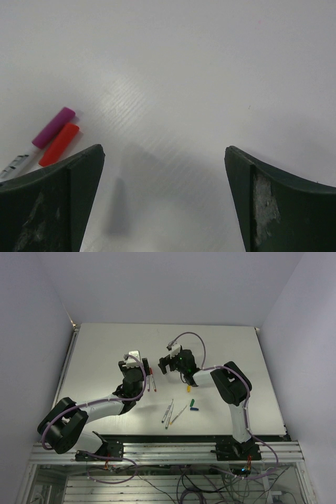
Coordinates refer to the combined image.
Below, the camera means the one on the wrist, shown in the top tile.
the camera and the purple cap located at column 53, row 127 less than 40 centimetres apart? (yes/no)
Yes
